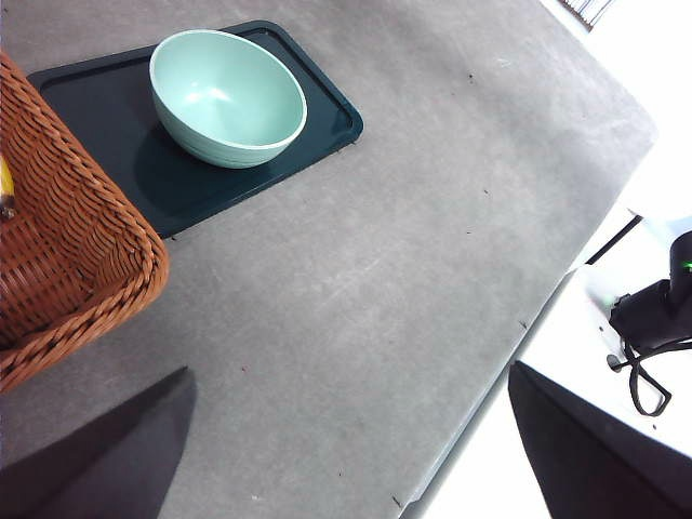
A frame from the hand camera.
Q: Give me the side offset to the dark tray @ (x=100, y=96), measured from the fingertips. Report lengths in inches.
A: 8.0 inches to the left
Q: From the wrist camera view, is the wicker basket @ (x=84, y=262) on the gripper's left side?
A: yes
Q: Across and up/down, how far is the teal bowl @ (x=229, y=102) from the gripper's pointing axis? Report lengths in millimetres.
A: 112 millimetres to the left, then 49 millimetres up
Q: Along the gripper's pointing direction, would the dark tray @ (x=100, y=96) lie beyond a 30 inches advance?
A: no
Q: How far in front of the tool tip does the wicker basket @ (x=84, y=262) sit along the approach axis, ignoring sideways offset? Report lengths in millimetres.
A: 185 millimetres
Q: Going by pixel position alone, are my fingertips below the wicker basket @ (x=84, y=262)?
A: yes
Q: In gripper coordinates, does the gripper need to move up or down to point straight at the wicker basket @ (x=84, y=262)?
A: down
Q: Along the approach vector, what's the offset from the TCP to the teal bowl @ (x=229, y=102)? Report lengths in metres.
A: 0.355 metres
